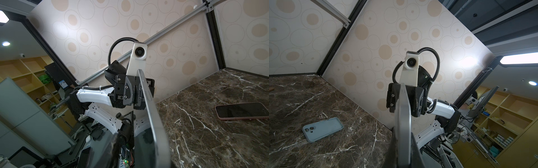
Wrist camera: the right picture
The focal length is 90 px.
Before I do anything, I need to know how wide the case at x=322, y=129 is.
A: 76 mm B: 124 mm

A

